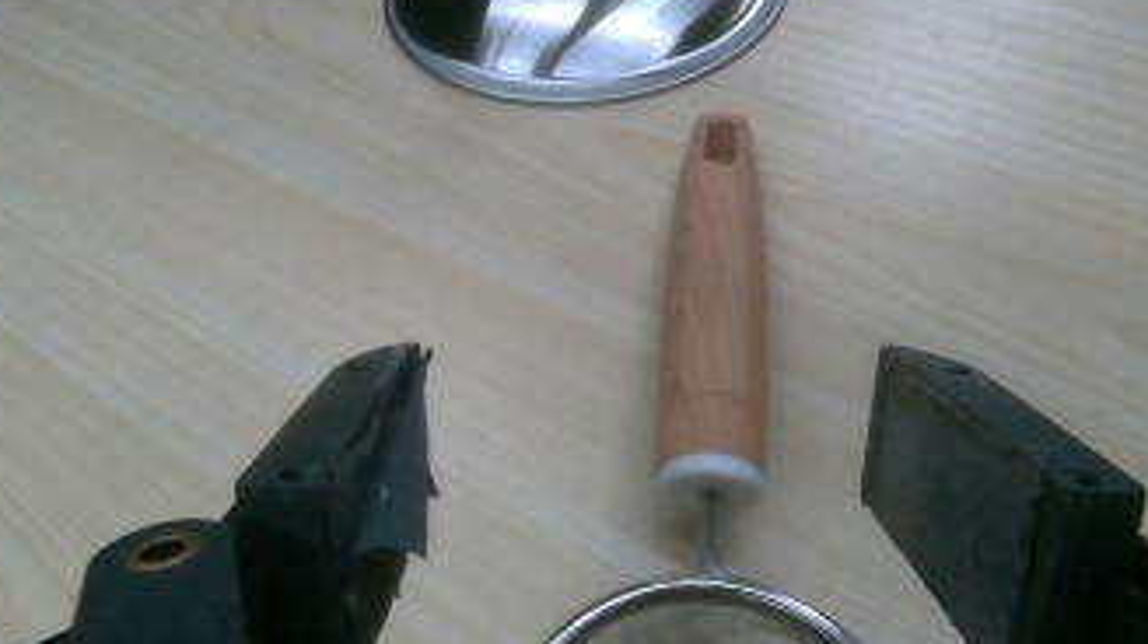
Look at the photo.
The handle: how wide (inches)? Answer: Roughly 0.9 in.
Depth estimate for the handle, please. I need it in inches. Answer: Depth: 6.5 in.
